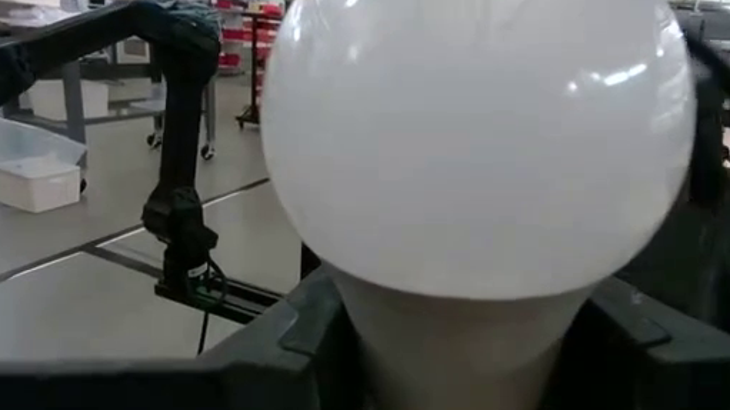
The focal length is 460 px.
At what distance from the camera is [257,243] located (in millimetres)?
2397

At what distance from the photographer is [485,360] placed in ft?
0.221

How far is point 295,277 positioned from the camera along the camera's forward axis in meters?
2.116

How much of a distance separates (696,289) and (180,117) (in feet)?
2.111

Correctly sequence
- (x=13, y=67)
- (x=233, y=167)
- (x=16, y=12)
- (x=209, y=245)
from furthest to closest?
(x=233, y=167) > (x=16, y=12) > (x=209, y=245) > (x=13, y=67)

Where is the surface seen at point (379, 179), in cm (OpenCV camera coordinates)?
(0.2, -0.3, 5.7)

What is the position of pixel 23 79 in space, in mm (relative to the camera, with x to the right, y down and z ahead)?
(-334, -124, 469)

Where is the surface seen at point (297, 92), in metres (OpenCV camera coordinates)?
(-0.009, -0.015, 0.062)

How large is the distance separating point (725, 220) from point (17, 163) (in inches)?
125.11

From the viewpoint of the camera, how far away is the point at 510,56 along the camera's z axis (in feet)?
0.175

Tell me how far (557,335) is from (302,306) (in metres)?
0.038

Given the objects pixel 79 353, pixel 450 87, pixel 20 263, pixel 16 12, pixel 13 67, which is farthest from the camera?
pixel 16 12

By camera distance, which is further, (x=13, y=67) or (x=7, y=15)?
(x=7, y=15)

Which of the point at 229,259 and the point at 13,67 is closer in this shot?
the point at 13,67

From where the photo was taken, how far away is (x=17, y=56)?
1.518ft

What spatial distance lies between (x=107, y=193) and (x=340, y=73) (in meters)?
3.203

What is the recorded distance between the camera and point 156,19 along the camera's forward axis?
0.585 meters

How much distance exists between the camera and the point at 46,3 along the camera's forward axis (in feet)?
9.203

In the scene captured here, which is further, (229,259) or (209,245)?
(229,259)

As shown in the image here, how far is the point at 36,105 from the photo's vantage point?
286.3 centimetres

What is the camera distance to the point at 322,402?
65mm

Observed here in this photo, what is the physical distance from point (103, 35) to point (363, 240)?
589mm

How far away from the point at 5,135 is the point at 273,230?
5.231 feet
